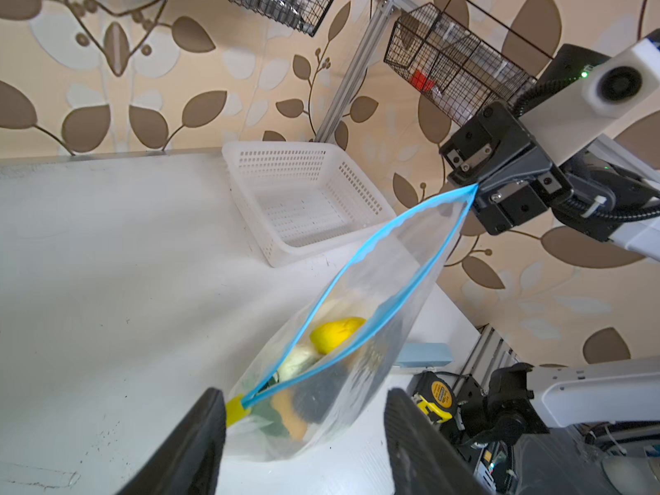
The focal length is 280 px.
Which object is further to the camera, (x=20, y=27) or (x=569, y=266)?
(x=569, y=266)

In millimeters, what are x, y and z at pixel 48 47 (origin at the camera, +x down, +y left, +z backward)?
(-268, 404, -358)

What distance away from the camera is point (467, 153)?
27.7 centimetres

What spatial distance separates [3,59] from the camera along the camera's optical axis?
335mm

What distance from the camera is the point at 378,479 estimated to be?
1.329 ft

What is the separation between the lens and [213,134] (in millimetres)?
654

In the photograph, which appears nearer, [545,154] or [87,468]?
[545,154]

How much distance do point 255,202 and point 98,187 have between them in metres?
0.28

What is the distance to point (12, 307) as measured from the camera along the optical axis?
0.30 m

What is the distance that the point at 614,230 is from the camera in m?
0.30

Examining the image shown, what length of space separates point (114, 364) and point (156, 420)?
8.4cm

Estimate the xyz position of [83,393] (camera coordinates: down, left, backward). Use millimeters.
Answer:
(158, 285, -292)

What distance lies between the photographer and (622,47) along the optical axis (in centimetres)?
51.5

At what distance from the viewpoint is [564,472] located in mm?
592

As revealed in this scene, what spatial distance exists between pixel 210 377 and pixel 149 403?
7.6 cm

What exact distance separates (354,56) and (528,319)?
79.3 centimetres

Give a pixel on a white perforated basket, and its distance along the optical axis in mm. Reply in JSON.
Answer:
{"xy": [279, 147], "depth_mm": 603}

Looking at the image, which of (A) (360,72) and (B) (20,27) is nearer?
(B) (20,27)
